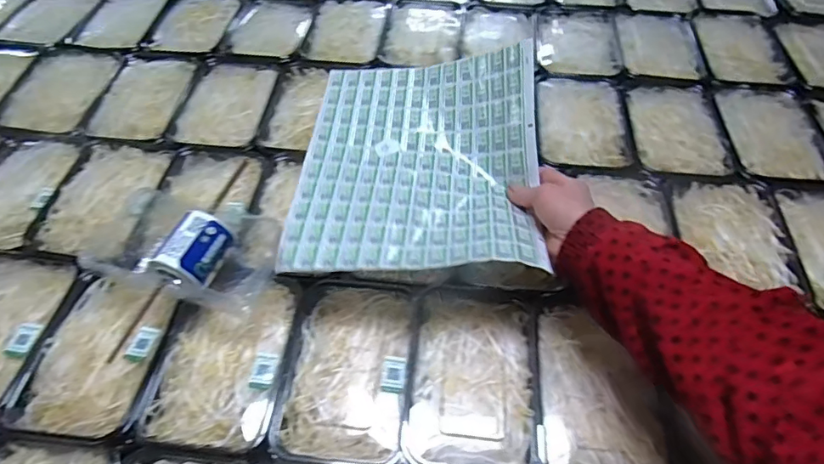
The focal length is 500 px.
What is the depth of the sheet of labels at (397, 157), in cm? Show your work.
Edge pixels: (276, 266), (552, 268)
True span ≈ 28.7 cm
Span in pixels = √((552 − 276)² + (268 − 266)²) = 276 px
Depth = focal length × true span ÷ span in pixels = 500 × 28.7 ÷ 276 = 52.0 cm
